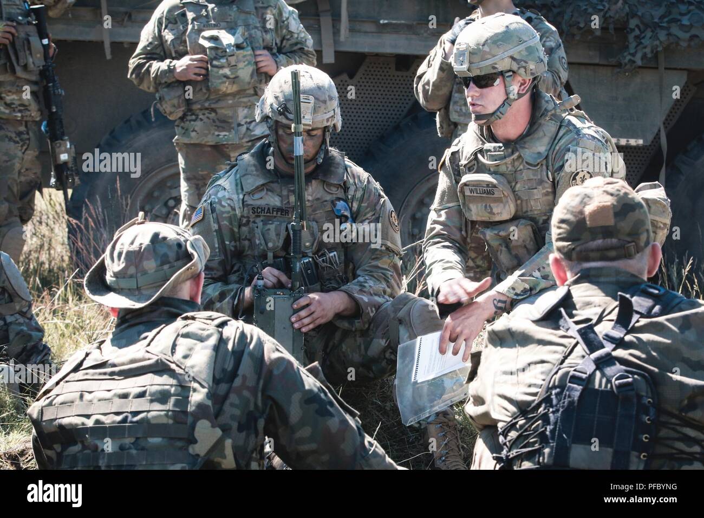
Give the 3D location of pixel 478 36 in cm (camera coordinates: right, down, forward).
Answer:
(52, -92, 399)

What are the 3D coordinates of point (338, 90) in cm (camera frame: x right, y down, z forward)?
(-10, -118, 674)

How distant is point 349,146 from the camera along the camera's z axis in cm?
682

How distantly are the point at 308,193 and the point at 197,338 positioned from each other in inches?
75.4

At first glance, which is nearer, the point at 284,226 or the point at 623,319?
the point at 623,319

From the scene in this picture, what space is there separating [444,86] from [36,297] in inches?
113

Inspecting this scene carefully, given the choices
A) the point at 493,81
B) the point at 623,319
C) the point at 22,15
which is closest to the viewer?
the point at 623,319

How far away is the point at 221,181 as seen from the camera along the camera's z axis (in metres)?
4.59

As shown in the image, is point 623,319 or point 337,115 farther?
point 337,115

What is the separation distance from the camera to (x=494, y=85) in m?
4.02

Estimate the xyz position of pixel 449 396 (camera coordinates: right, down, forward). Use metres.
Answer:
(0.41, 0.58, 4.08)

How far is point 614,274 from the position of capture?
2623 mm

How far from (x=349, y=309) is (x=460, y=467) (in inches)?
33.2

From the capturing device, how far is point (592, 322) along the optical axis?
2553 mm

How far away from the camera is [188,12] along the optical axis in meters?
5.74

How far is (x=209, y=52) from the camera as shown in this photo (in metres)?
5.71

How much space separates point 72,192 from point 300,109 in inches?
117

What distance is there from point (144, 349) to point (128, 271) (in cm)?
30

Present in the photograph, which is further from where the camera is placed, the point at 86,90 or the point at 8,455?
the point at 86,90

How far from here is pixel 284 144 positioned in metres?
4.49

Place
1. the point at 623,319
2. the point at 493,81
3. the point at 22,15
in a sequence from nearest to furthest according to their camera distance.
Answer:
the point at 623,319, the point at 493,81, the point at 22,15

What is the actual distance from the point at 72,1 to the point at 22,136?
91cm

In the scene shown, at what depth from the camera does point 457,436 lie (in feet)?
13.7
